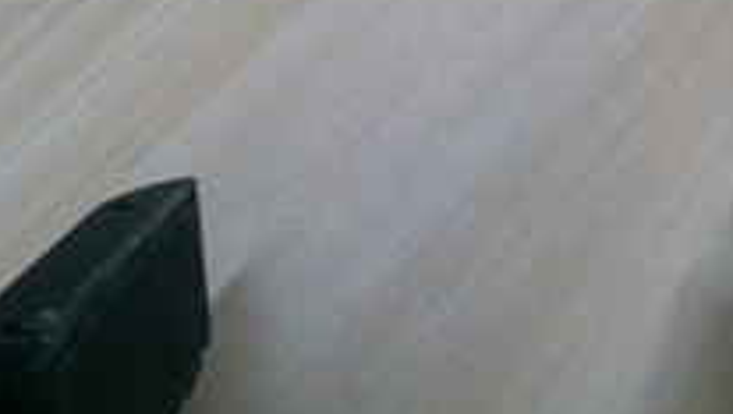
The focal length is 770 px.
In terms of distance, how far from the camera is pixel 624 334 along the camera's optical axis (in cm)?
10.4

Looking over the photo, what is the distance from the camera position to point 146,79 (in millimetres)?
128

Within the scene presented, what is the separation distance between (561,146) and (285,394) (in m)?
0.055

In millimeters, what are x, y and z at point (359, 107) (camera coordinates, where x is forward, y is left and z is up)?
(123, 1, 16)

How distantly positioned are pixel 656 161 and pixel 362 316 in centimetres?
5.1

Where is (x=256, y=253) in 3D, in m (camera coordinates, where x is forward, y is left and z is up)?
(0.113, 0.016, -0.007)

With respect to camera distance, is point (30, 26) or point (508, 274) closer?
point (508, 274)

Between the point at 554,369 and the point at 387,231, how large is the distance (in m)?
0.031

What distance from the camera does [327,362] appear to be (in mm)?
106

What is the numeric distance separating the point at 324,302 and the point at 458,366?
0.068 ft

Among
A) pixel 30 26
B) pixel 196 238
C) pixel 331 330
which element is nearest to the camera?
pixel 196 238

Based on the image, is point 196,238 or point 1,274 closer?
point 196,238

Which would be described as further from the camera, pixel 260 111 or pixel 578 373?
pixel 260 111

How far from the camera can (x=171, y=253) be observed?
80 millimetres

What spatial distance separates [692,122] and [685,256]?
0.023 meters

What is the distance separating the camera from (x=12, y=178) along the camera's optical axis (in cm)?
12.2

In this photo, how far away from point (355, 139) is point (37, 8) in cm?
6.2

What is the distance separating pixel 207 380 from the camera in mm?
106

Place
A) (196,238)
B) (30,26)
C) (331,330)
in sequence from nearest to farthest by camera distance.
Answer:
(196,238) → (331,330) → (30,26)

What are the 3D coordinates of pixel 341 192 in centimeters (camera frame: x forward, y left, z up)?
(11.7, 0.3, 0.2)

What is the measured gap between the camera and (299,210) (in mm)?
116

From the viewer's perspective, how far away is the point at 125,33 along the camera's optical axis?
0.435 feet

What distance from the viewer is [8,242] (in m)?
0.117
